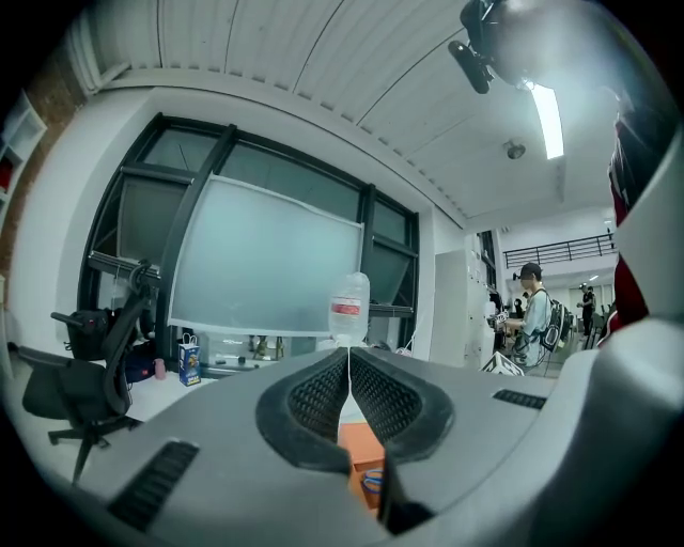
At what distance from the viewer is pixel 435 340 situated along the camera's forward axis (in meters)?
1.706

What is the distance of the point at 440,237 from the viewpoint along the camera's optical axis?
212.9 cm

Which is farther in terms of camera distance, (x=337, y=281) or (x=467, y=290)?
(x=467, y=290)

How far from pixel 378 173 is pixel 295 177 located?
933mm

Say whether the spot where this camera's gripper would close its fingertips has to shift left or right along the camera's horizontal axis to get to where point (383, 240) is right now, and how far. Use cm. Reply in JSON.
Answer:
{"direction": "right", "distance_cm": 45.2}

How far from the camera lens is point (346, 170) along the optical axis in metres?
1.689

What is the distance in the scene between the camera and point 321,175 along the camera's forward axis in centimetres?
170.3

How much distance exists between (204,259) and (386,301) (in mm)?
2111

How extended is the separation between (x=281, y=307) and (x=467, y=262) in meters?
2.004

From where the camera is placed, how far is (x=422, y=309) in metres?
1.953

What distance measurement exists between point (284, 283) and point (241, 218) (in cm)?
66.7

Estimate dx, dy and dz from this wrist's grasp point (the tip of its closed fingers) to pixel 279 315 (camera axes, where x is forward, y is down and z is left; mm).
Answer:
(1183, 321, 554)

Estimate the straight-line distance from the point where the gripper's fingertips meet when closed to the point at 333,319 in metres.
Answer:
0.923

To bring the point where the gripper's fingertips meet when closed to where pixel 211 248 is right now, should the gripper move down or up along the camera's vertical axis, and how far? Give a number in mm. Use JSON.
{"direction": "up", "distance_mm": 234}

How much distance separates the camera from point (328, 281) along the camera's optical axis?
5.131ft

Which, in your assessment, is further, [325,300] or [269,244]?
[325,300]

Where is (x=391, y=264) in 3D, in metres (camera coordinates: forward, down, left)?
(2.086, -0.095, -0.629)

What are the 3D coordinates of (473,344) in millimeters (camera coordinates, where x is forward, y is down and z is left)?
(1575, 898, -1595)

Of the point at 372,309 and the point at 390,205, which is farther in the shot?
the point at 390,205

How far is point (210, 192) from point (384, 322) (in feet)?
8.297

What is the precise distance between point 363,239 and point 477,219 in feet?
8.314

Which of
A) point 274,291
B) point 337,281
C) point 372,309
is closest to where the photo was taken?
point 337,281

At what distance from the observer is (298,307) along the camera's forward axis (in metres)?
1.390

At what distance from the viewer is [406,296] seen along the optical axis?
2.164 metres

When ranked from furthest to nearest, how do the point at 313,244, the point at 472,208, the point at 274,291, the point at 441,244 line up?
the point at 472,208 → the point at 441,244 → the point at 313,244 → the point at 274,291

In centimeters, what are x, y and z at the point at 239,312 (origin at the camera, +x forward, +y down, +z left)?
(113.0, 32.4, 81.9)

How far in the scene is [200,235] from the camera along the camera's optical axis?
3.295 feet
